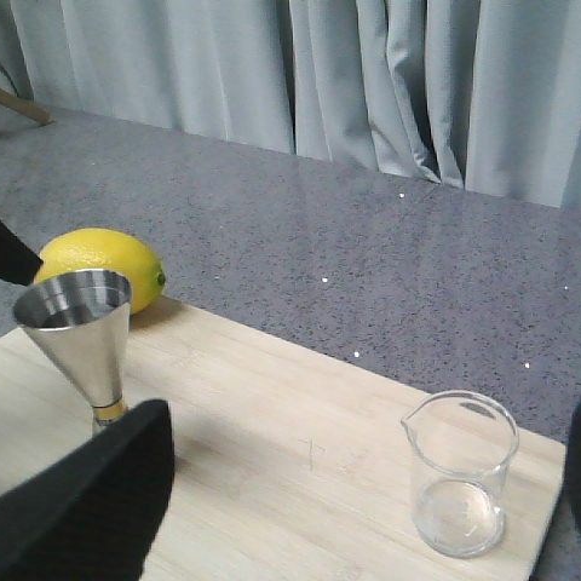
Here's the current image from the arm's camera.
Is the left half of the image free of the lemon? no
In the picture, is moving to the lemon from the centre a move towards or away from the left edge? towards
If someone denied that the lemon is nearer the camera than the steel jigger, would they be wrong or right? right
Which direction, right or left, do you sweep the steel jigger to get it closer to the gripper, as the camera sees it? right
Suppose a toy car drives from the steel jigger straight to the photo's left side. Does it have to cross the middle of the photo? no
